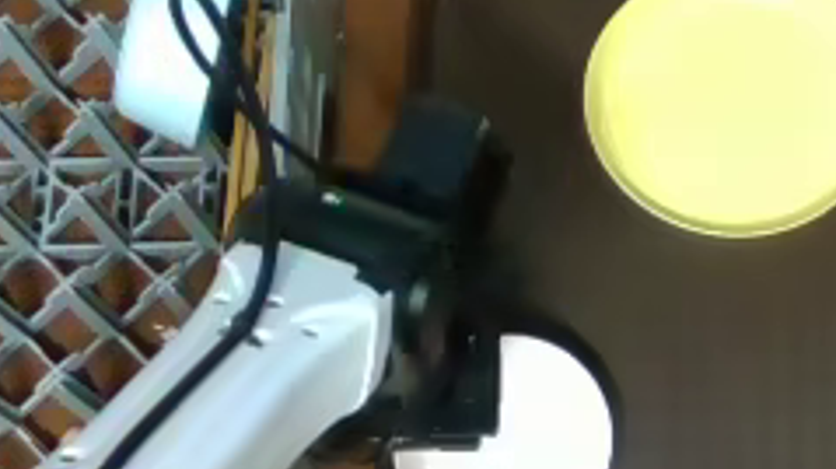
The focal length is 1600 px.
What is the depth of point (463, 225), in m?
0.709
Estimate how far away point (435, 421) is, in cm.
77.8
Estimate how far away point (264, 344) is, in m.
0.548
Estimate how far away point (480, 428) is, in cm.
77.8
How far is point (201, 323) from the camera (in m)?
0.553
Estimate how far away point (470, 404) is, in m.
0.782
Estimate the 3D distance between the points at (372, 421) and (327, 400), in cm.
19.8
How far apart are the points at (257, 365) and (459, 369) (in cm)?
25.1
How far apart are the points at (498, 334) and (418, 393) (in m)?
0.070
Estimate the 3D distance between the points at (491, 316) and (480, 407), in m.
0.047
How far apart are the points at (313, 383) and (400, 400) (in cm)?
17.3
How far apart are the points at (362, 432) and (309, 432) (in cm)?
20.0
